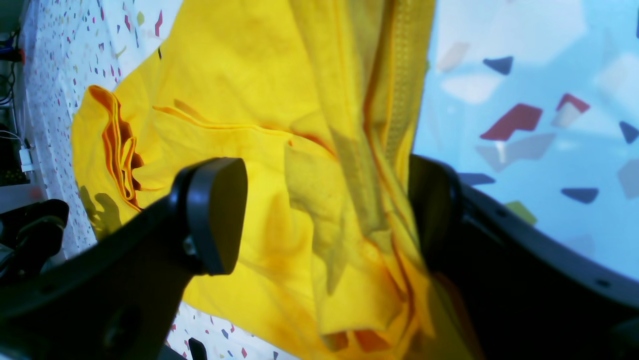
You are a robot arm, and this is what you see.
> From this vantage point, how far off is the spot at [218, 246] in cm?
8.1 cm
